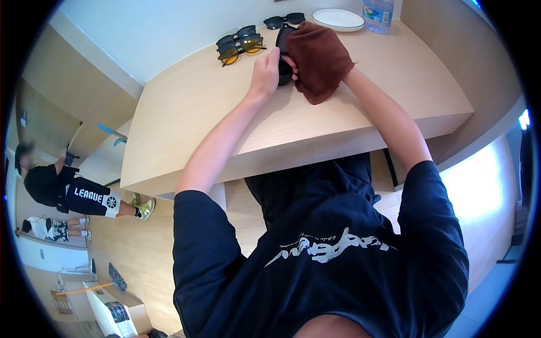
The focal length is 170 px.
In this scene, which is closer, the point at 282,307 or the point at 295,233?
the point at 282,307

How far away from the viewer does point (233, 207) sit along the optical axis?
43.09 inches

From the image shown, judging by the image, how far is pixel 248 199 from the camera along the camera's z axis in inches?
43.82

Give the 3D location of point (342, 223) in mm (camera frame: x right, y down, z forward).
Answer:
(151, 115, 322)

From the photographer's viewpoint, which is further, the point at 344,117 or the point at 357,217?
the point at 357,217

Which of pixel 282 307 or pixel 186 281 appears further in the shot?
pixel 186 281

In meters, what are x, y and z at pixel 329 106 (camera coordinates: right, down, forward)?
(0.119, -0.123, 0.316)

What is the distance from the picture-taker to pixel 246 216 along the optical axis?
109.3 cm

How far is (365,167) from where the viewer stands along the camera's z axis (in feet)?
1.700

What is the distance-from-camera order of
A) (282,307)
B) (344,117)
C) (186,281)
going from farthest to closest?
1. (344,117)
2. (186,281)
3. (282,307)

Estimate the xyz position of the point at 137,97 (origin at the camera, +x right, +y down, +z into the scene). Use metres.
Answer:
(-0.561, -0.298, 0.530)

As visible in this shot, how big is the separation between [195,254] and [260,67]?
33.2 cm

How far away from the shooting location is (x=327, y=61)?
0.252 meters

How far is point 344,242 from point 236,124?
27.7 centimetres

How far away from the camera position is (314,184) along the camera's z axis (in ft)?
1.463

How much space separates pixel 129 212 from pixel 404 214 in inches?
71.85

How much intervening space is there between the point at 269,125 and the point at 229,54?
11.54 inches

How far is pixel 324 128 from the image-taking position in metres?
0.303

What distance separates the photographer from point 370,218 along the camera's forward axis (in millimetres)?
346

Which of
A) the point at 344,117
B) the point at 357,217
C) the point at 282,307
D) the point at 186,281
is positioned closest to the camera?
the point at 282,307

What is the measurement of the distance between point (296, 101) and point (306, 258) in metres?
0.295

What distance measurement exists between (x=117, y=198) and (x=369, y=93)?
4.926 ft

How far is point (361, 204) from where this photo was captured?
37.3 centimetres
